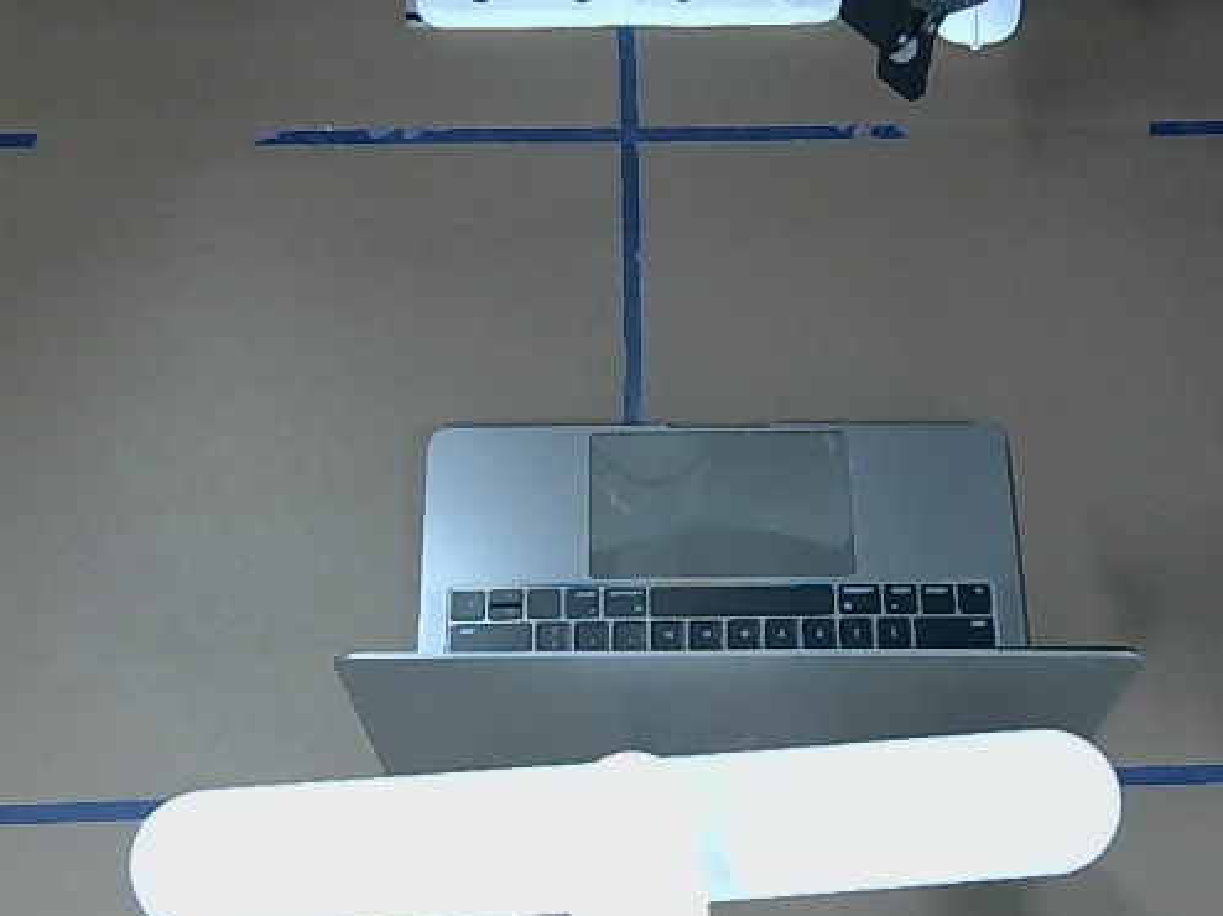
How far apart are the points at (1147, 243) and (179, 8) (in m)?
0.588
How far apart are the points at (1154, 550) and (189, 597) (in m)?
0.500
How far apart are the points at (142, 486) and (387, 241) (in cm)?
19.7
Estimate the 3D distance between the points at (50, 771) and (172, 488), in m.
0.159
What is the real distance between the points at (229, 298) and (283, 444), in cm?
9.8
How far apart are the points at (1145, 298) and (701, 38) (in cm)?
30.9
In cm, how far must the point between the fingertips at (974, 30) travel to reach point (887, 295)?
25.8
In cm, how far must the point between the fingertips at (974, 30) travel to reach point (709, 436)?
27.4
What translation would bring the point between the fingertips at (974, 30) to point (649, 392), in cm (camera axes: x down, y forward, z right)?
12.7, 21.1, -14.9
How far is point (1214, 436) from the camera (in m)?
0.931
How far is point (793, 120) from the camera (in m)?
1.009
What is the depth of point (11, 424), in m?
0.901
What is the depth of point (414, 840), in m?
0.472
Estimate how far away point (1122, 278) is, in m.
0.971
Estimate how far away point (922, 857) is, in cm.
47.9
